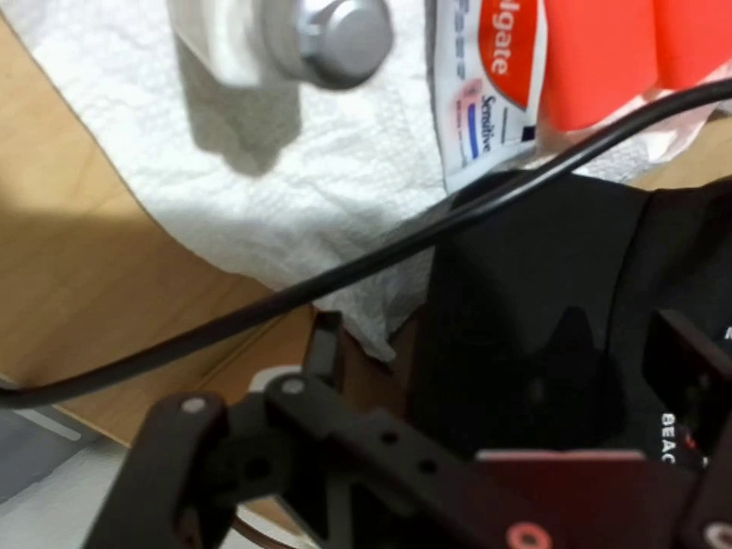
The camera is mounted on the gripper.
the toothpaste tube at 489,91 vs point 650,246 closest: toothpaste tube at 489,91
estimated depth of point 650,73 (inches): 8
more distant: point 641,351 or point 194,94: point 641,351
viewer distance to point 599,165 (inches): 9
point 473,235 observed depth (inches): 8
